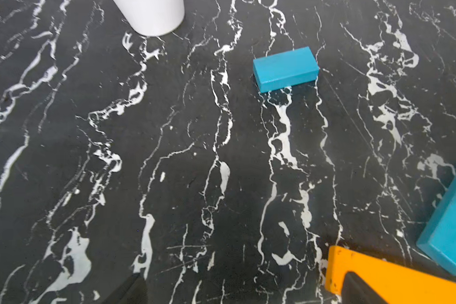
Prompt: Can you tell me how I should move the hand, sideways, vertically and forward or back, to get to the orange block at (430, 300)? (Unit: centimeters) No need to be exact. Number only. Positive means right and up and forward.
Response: [+12, -5, +3]

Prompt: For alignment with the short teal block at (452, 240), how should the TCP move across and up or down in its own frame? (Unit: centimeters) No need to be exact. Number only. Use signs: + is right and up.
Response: [+14, -3]

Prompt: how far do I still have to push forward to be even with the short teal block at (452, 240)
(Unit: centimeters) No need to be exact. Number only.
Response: 5

